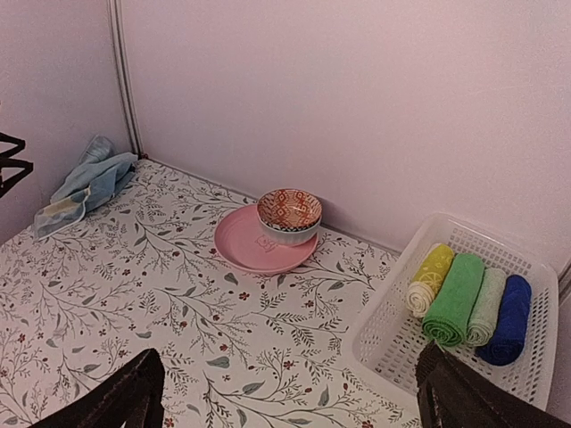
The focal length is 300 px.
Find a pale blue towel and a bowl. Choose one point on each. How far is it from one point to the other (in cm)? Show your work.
Pale blue towel: pixel (102, 174), depth ≈ 74.7 cm
Bowl: pixel (286, 209), depth ≈ 59.7 cm
Offset across the image ≈ 53.2 cm
Depth offset = 74.7 - 59.7 = 15.0 cm
Distance = √(offset across the image² + depth offset²) = √(53.2² + 15.0²) = 55.3 cm
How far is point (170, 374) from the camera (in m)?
0.36
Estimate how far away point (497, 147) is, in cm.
38.2
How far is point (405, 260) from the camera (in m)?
0.40
